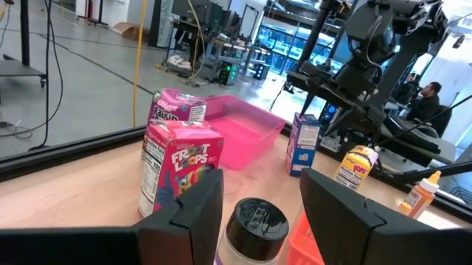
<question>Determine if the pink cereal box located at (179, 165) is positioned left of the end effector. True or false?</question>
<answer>True</answer>
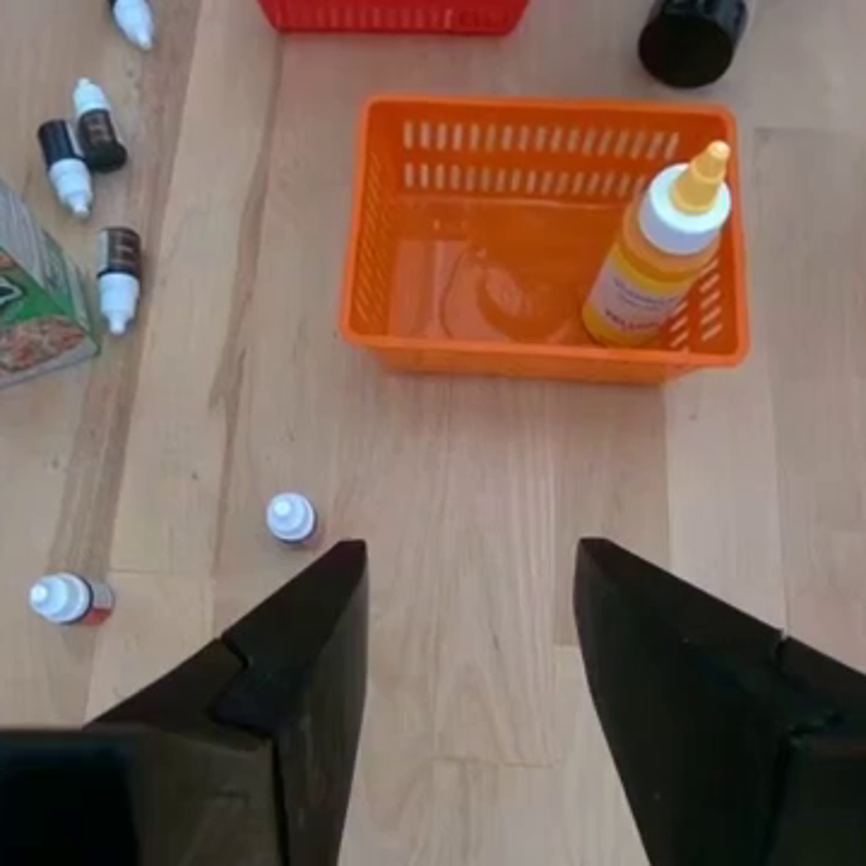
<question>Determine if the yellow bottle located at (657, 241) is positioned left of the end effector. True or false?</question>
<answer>False</answer>
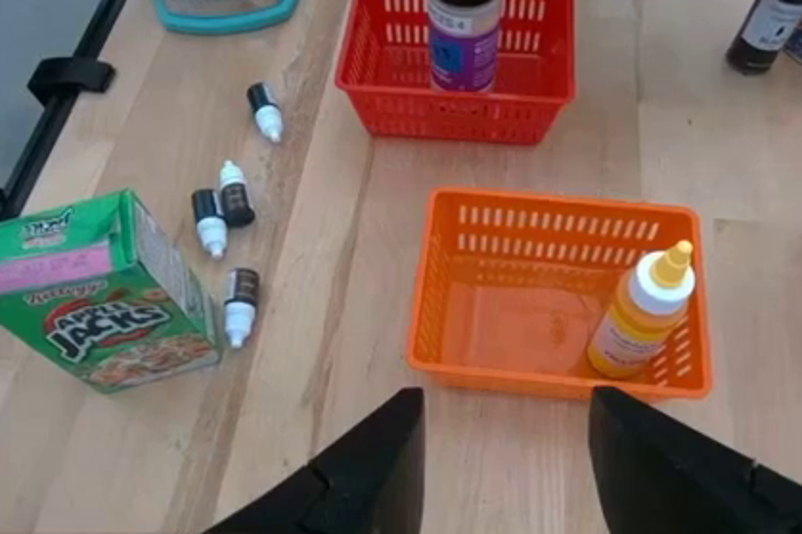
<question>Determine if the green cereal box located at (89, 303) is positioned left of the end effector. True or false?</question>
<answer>True</answer>
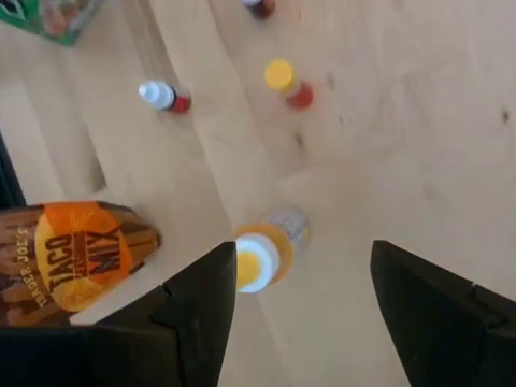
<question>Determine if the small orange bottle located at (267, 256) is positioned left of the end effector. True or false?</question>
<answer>True</answer>
